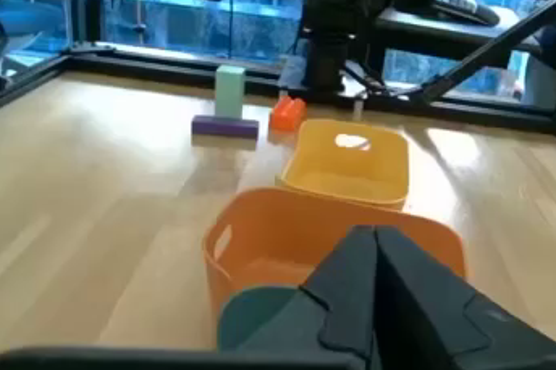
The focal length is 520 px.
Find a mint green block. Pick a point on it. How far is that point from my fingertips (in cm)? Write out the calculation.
Where the fingertips would meet: pixel (373, 249), depth ≈ 11.0 cm
Mint green block: pixel (228, 73), depth ≈ 61.0 cm
Forward = object depth − fingertip depth = 61.0 − 11.0 = 50.0 cm
Right of the fingertips ≈ -12.2 cm
Down from the fingertips ≈ -11.8 cm
Straight-line distance = √(forward² + right² + down²) = √(50.0² + (-12.2)² + (-11.8)²) = 52.8 cm
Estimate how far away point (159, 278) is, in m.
0.367
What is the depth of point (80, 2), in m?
2.100
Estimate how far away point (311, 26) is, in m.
0.682
